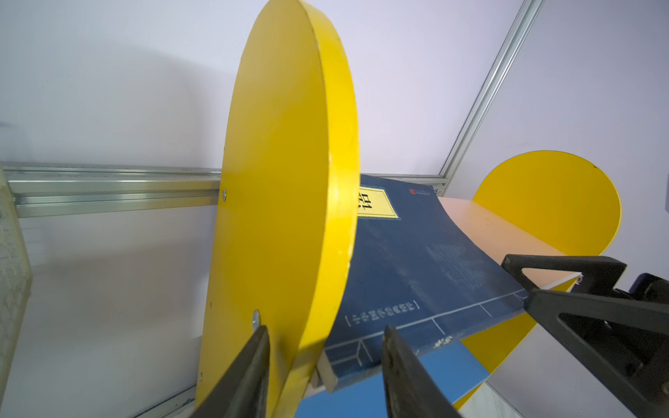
Would the gripper have to move left or right to meet the navy blue book?
right

What forward distance along the approach axis separates the fingertips from the navy blue book (cm)? No need to be exact.
5

